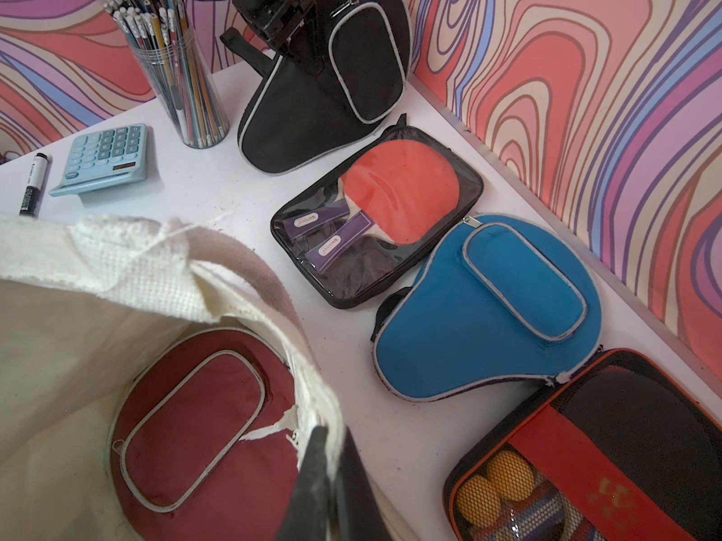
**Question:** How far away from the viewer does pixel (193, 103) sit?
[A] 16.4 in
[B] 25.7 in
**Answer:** [A] 16.4 in

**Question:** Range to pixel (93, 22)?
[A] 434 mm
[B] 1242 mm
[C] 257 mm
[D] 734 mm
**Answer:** [A] 434 mm

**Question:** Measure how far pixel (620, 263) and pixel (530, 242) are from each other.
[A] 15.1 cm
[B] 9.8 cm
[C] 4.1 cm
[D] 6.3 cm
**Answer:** [A] 15.1 cm

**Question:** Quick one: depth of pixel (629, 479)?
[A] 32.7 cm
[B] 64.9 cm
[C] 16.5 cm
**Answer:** [A] 32.7 cm

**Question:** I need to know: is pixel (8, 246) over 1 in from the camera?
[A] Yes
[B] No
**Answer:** [A] Yes

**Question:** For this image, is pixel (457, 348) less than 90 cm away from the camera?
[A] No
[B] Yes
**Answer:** [B] Yes

